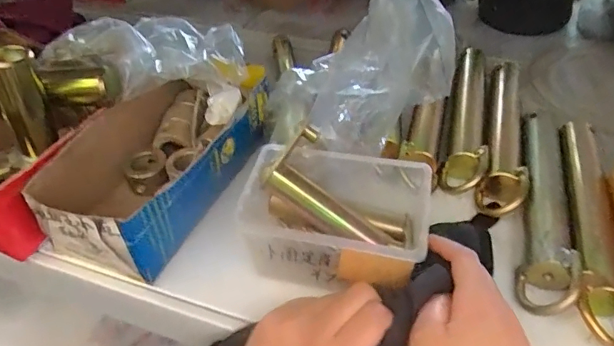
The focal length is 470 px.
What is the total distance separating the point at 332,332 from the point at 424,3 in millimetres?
265

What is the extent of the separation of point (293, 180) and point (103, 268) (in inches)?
6.48

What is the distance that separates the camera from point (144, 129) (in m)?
0.476

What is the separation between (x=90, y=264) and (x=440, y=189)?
0.293 meters

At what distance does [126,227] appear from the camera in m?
0.321

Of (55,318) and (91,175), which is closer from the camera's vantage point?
(91,175)

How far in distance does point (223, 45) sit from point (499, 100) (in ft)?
0.887

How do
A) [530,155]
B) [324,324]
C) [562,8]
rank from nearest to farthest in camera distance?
[324,324]
[530,155]
[562,8]

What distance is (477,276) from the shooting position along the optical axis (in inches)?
11.22

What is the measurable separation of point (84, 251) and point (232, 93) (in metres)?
0.173

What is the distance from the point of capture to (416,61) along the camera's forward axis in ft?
1.315

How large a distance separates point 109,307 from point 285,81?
0.465 meters

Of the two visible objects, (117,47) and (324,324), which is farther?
(117,47)

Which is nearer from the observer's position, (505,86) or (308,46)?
(505,86)

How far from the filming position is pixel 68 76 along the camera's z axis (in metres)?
0.406

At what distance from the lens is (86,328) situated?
68.3cm

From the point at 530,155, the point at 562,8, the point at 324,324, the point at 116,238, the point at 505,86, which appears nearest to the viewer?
the point at 324,324

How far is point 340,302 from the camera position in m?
0.290

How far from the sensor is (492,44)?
24.68 inches

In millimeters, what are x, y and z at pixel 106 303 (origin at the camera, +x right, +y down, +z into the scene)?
(-290, 188, 684)

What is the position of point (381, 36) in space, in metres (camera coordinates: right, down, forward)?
(0.062, -0.113, 0.392)

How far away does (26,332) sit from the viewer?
0.716 metres

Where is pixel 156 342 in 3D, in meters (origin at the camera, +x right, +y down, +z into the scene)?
(-0.202, 0.228, 0.637)
